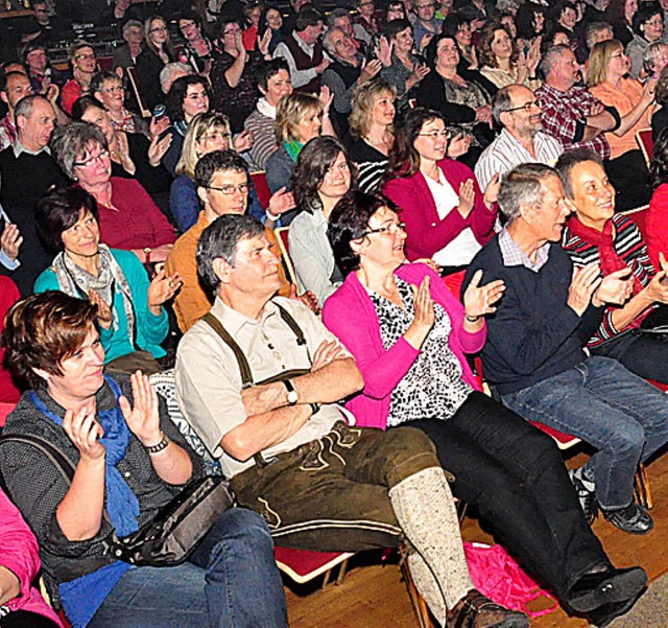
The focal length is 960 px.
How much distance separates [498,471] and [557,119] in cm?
306

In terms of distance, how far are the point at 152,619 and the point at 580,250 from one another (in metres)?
2.00

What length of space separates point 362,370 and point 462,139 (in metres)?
2.31

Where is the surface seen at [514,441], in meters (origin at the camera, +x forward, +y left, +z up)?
(2.86, -0.54, -0.38)

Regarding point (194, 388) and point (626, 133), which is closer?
point (194, 388)

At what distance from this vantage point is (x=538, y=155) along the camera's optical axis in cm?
461

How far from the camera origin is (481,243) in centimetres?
415

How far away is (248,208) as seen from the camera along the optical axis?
4.35 metres

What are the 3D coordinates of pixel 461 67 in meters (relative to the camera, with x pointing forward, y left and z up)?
(6.73, -0.90, 1.73)

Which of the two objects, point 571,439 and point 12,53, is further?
point 12,53

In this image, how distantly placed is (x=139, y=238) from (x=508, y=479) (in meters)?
2.08

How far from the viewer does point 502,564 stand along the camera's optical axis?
9.61ft

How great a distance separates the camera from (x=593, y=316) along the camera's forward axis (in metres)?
3.22

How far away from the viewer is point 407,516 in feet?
8.05

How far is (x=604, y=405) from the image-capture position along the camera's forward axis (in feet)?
10.1

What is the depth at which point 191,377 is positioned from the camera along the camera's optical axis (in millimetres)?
2566

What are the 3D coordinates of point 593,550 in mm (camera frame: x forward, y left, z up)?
(2654, -718, -653)

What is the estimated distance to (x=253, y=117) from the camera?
5.29 metres

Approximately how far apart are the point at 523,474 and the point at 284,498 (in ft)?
2.35

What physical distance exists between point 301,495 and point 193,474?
0.95 feet

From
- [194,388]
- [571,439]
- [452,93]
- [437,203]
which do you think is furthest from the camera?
[452,93]

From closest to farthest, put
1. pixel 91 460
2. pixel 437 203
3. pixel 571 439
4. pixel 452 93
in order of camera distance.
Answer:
pixel 91 460 → pixel 571 439 → pixel 437 203 → pixel 452 93

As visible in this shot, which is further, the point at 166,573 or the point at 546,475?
the point at 546,475
